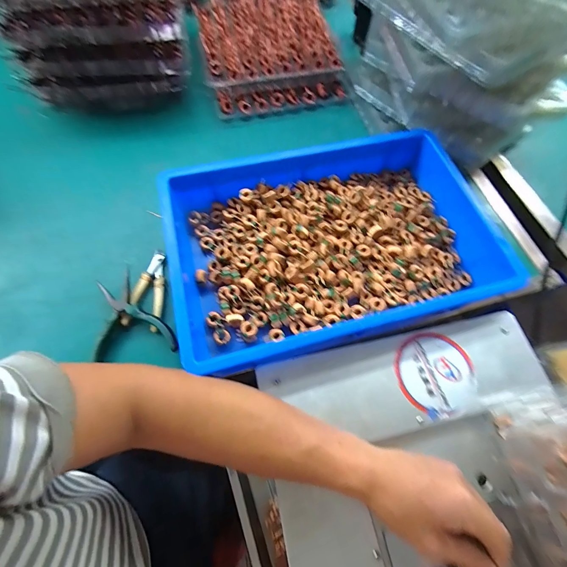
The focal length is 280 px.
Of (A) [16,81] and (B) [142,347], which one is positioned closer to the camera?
(B) [142,347]

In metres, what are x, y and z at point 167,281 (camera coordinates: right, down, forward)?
(-0.169, -0.003, 0.415)

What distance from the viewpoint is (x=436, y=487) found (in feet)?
0.810

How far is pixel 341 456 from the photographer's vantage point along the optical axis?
0.267m

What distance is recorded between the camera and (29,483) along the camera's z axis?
19.1cm

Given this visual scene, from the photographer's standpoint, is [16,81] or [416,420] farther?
[16,81]

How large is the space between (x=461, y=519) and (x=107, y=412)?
0.310 metres

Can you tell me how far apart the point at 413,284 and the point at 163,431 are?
361 millimetres

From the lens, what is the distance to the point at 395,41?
18.45 inches

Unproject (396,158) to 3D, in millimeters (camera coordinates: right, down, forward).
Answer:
(192, -212, 484)

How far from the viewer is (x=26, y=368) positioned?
22.2 centimetres

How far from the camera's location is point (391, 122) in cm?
54.1

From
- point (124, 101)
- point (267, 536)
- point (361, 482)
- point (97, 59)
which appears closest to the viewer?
point (361, 482)

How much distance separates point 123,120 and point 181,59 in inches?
6.73

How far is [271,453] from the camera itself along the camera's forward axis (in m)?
0.268

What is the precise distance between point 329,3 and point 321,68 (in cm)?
35.5

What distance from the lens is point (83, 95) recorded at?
1.718 ft

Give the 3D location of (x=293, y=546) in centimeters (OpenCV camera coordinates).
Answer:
(1.0, 26.0, 28.3)

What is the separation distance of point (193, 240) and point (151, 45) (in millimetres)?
334

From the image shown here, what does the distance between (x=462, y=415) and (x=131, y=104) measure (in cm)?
73.1

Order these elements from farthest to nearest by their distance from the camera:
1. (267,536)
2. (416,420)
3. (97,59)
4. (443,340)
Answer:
1. (97,59)
2. (267,536)
3. (443,340)
4. (416,420)

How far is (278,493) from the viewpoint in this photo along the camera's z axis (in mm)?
298

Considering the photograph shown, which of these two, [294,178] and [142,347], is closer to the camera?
[142,347]
